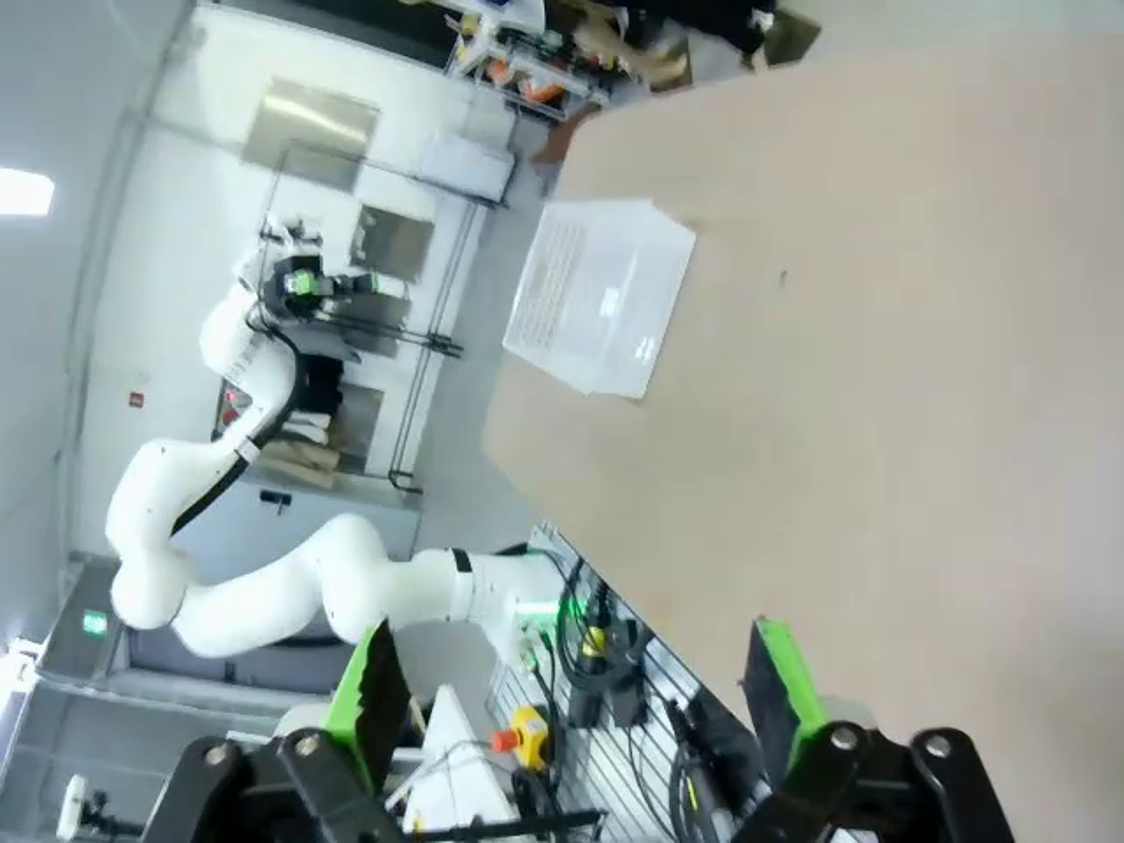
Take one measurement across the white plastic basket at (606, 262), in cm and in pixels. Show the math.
Physical span ≈ 21.0 cm
Opposite edges: (567, 382), (628, 200)
Apparent span = √((628 - 567)² + (382 - 200)²) = 192 px
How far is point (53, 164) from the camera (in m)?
2.10
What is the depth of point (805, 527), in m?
0.47
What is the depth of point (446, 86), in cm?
358.5
